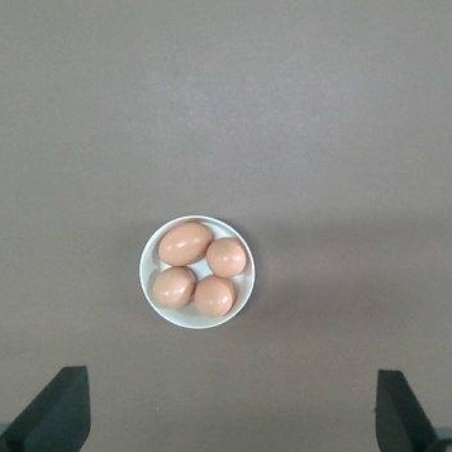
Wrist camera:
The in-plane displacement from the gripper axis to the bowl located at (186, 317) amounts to 74 millimetres left and 101 millimetres down.
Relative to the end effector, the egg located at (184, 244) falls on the left.
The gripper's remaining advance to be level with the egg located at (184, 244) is 344 millimetres.
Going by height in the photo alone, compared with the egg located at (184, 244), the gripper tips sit lower.
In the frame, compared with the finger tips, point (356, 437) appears lower.
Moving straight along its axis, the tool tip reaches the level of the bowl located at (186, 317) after 342 millimetres.
